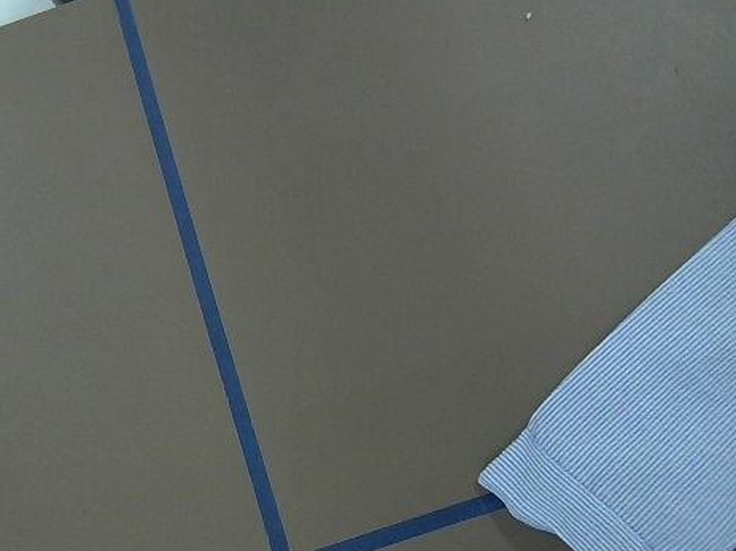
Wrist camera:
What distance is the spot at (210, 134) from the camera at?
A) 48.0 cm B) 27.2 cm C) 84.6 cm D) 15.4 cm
A
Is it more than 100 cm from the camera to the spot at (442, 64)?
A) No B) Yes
A
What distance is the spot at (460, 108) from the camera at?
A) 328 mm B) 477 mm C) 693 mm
B
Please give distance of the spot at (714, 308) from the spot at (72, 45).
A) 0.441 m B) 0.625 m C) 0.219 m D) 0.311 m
A
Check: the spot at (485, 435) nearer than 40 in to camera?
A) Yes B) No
A
